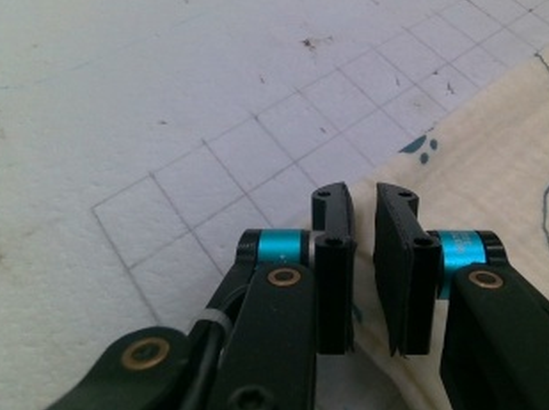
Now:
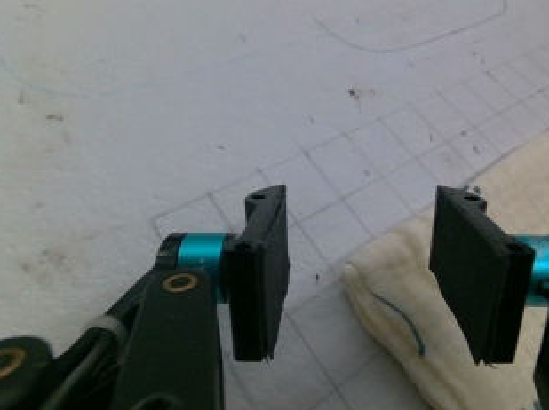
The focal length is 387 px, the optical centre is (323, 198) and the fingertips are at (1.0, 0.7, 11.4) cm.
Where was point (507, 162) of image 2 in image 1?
[472, 106]
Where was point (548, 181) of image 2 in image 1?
[515, 124]
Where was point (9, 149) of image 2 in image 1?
out of view
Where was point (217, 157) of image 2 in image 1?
[159, 133]
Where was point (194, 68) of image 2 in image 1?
[133, 40]
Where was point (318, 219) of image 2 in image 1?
[269, 187]
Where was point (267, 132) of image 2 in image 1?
[212, 99]
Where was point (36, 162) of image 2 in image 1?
out of view
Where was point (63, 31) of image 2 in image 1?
out of view
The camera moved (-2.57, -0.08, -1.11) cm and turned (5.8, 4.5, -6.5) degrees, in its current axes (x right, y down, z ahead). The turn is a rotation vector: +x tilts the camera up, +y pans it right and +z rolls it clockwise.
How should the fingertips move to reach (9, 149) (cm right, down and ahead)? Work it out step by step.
Match in image 1: out of view, so can't triangulate
Depth ≈ 12.4 cm
Right of the camera = (x - centre x) · depth / focal length = (9 - 323) · 12.4 / 387 = -10.1 cm
Down from the camera = (y - centre y) · depth / focal length = (149 - 198) · 12.4 / 387 = -1.6 cm
Offset = (right, down, depth) - fingertips = (-10.1, -1.6, 12.4) - (1.0, 0.7, 11.4) = (-11.1, -2.3, 1.0) cm
Between the fingers? no
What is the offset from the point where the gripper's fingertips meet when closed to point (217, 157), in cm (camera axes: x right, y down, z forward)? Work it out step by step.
Match in image 1: (159, 133)
Lens distortion: small
Without the rotation = (159, 133) rotated by (-5.8, -4.5, 6.5) degrees = (131, 151)
Parallax in x = 131 - 217 = -86 px
Pixels from centre = 131 - 323 = -192 px
Depth = (focal length · move right - pixels from centre · move ahead) / parallax = (387 · (-2.57) - (-192) · (-1.11)) / (-86) = (-994.59 - 213.12) / (-86) = -1207.71 / (-86) = 14.0 cm
Right of the camera = (x - centre x) · depth / focal length = (217 - 323) · 14.0 / 387 = -3.8 cm
Down from the camera = (y - centre y) · depth / focal length = (157 - 198) · 14.0 / 387 = -1.5 cm
Offset = (right, down, depth) - fingertips = (-3.8, -1.5, 14.0) - (1.0, 0.7, 11.4) = (-4.8, -2.2, 2.6) cm
Between the fingers? no
